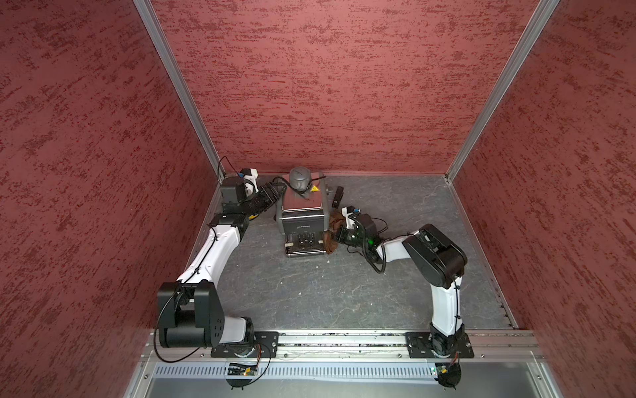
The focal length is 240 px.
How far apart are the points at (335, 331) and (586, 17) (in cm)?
112.9
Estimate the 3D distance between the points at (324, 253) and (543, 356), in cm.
75.8
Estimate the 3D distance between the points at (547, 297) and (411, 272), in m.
0.396
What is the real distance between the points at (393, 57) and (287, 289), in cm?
89.5
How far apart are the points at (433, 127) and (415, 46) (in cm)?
36.4
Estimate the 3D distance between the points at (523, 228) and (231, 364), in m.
1.041
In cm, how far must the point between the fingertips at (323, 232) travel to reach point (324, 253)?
8.5
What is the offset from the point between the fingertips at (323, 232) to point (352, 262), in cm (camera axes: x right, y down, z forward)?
11.1, 11.6, -2.2
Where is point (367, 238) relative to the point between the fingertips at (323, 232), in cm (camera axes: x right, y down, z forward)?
14.6, -0.2, -16.6
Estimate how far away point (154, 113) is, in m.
0.784
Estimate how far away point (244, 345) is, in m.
0.690
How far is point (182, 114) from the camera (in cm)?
94.8
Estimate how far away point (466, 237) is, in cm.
101.7
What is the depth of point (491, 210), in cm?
98.0
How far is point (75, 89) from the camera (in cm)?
53.5
